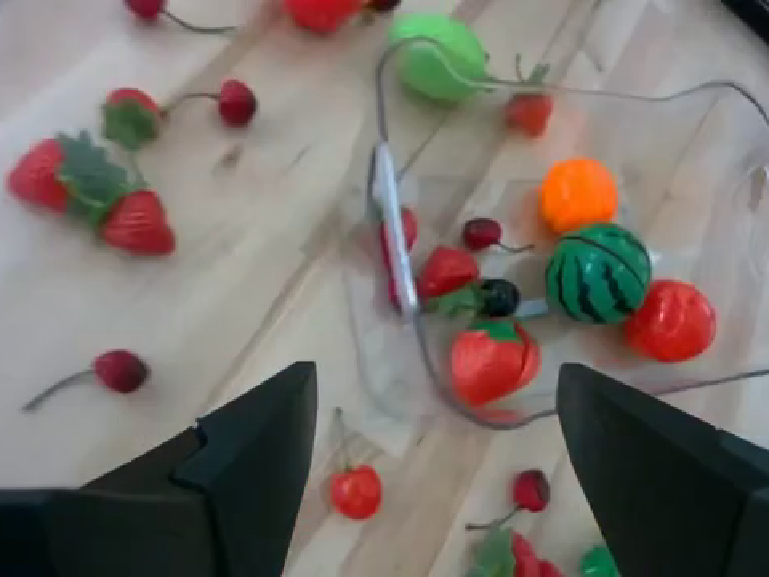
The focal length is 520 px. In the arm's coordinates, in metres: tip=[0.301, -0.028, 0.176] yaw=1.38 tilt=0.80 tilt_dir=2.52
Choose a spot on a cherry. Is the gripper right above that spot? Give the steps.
Cherry: at (119, 369)
Where the gripper would land: (275, 445)
Error right in the picture ≈ -0.075 m
Error up in the picture ≈ 0.028 m
Picture right, in the arm's axes = (cos(yaw), sin(yaw)) = (cos(1.38), sin(1.38)) = (0.190, 0.982)
Picture up, in the arm's axes = (-sin(yaw), cos(yaw)) = (-0.982, 0.190)
Move = error right · picture right + error up · picture up = -0.075 · (0.190, 0.982) + 0.028 · (-0.982, 0.190) = (-0.042, -0.068) m
Goal = tip + move = (0.301, -0.028) + (-0.042, -0.068) = (0.259, -0.096) m
Distance to move = √((-0.042)² + (-0.068)²) = 0.080 m
Lined up (within 0.02 m)? 0.080 ≥ 0.02, so no
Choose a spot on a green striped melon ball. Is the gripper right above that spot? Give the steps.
Green striped melon ball: at (599, 266)
Where the gripper would land: (275, 445)
Error right in the picture ≈ 0.165 m
Error up in the picture ≈ 0.098 m
Picture right, in the arm's axes = (cos(yaw), sin(yaw)) = (cos(1.38), sin(1.38)) = (0.190, 0.982)
Picture up, in the arm's axes = (-sin(yaw), cos(yaw)) = (-0.982, 0.190)
Move = error right · picture right + error up · picture up = 0.165 · (0.190, 0.982) + 0.098 · (-0.982, 0.190) = (-0.065, 0.181) m
Goal = tip + move = (0.301, -0.028) + (-0.065, 0.181) = (0.236, 0.153) m
Distance to move = √((-0.065)² + 0.181²) = 0.192 m
Lined up (within 0.02 m)? 0.192 ≥ 0.02, so no
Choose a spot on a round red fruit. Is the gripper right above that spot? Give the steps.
Round red fruit: at (670, 327)
Where the gripper would land: (275, 445)
Error right in the picture ≈ 0.226 m
Error up in the picture ≈ 0.071 m
Picture right, in the arm's axes = (cos(yaw), sin(yaw)) = (cos(1.38), sin(1.38)) = (0.190, 0.982)
Picture up, in the arm's axes = (-sin(yaw), cos(yaw)) = (-0.982, 0.190)
Move = error right · picture right + error up · picture up = 0.226 · (0.190, 0.982) + 0.071 · (-0.982, 0.190) = (-0.027, 0.235) m
Goal = tip + move = (0.301, -0.028) + (-0.027, 0.235) = (0.274, 0.207) m
Distance to move = √((-0.027)² + 0.235²) = 0.237 m
Lined up (within 0.02 m)? 0.237 ≥ 0.02, so no
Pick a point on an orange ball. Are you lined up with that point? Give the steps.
Orange ball: at (577, 185)
Where the gripper would land: (275, 445)
Error right in the picture ≈ 0.171 m
Error up in the picture ≈ 0.162 m
Picture right, in the arm's axes = (cos(yaw), sin(yaw)) = (cos(1.38), sin(1.38)) = (0.190, 0.982)
Picture up, in the arm's axes = (-sin(yaw), cos(yaw)) = (-0.982, 0.190)
Move = error right · picture right + error up · picture up = 0.171 · (0.190, 0.982) + 0.162 · (-0.982, 0.190) = (-0.127, 0.199) m
Goal = tip + move = (0.301, -0.028) + (-0.127, 0.199) = (0.174, 0.171) m
Distance to move = √((-0.127)² + 0.199²) = 0.236 m
Lined up (within 0.02 m)? 0.236 ≥ 0.02, so no
